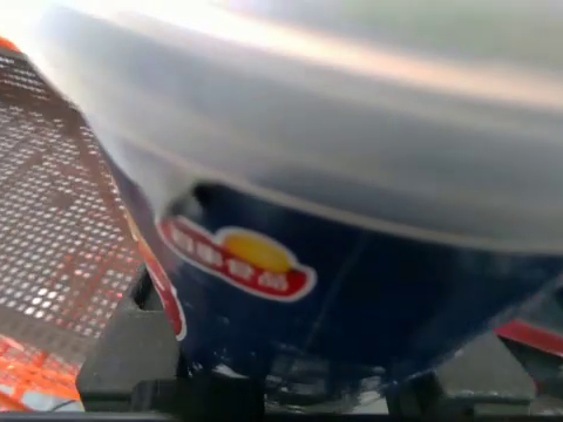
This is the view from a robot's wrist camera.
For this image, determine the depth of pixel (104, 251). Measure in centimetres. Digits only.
43.2
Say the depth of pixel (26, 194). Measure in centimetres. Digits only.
45.2
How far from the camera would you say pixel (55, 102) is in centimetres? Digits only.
52.5
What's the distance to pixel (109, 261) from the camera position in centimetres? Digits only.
42.5
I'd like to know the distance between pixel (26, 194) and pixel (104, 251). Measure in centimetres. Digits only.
13.3
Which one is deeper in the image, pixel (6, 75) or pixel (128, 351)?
pixel (6, 75)
